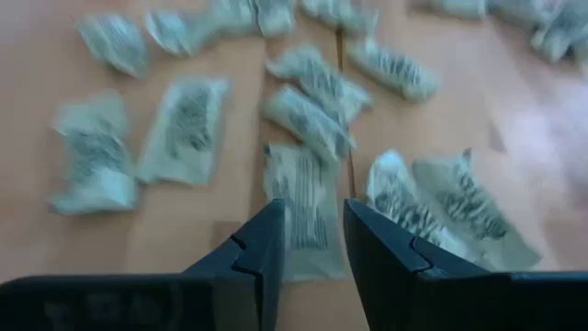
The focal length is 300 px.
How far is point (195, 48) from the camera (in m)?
0.168
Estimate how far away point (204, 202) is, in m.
0.123
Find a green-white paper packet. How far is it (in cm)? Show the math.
Position in the image: (178, 157)
Edges: (154, 124), (221, 138)
Size in pixels = √((221 − 154)² + (138 − 124)²) = 68 px
Physical size ≈ 3.1 cm
Distance = focal length × physical size / size in pixels = 300 × 3.1 / 68 = 13.7 cm
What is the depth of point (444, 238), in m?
0.119
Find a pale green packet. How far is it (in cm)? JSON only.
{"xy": [474, 217], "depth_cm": 12.6}
